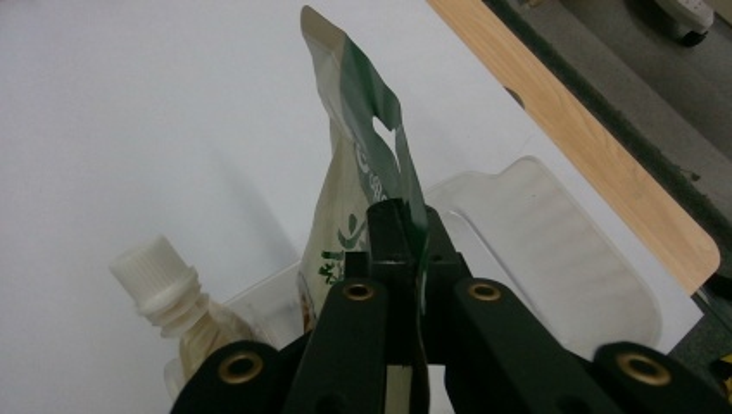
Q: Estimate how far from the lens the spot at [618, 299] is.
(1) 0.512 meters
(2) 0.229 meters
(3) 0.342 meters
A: 2
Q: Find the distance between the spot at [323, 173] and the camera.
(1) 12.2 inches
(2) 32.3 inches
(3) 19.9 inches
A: 1
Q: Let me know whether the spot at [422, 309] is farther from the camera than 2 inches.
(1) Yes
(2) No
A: 1
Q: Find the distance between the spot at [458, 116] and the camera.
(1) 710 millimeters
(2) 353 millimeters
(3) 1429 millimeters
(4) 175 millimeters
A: 2
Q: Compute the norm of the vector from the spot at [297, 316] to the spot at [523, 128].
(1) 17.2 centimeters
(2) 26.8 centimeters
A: 2
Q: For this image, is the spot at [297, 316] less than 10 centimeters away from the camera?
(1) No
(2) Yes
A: 1
